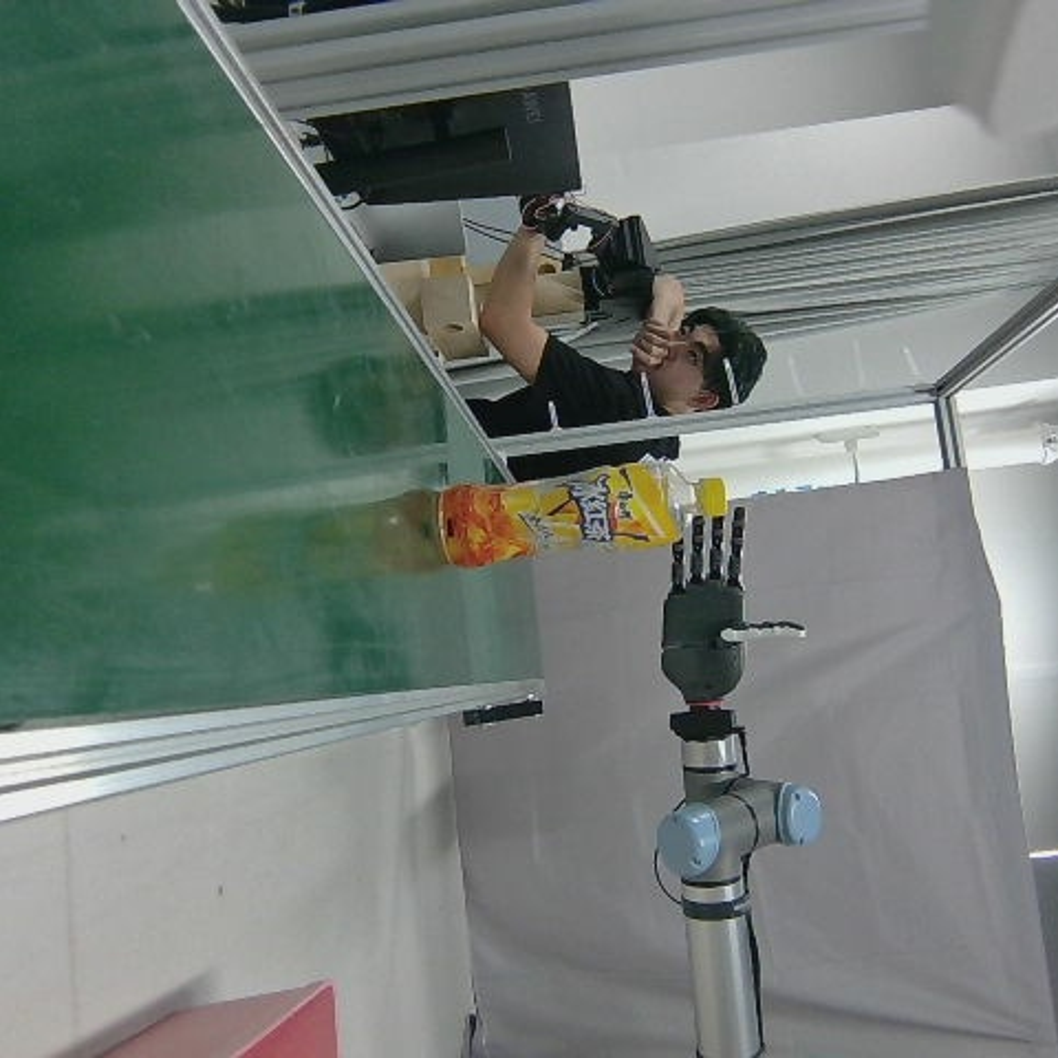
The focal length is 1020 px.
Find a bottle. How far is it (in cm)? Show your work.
Position in the image: (505, 530)
Opposite edges: (576, 474), (587, 548)
Size in pixels = sqrt((587 - 576)^2 + (548 - 474)^2) = 75 px
True size: about 6.1 cm
Depth = focal length * true size / size in pixels = 1020 * 6.1 / 75 = 83.0 cm
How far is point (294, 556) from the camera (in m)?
0.410
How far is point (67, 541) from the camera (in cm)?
24.1
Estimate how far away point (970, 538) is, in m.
1.694
